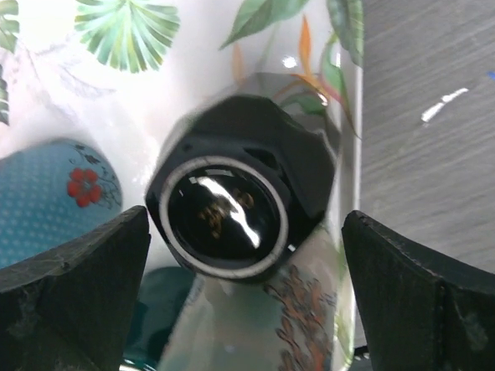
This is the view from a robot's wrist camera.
Moving the leaf-print tray @ (110, 48) away from the photo's centre by pulling: which side is the puller on, right or left?
Left.
Which direction, right or left, in the camera's frame, would you tell someone to slide the gripper so it sits level with the mug @ (38, 199) side to side?
Left.
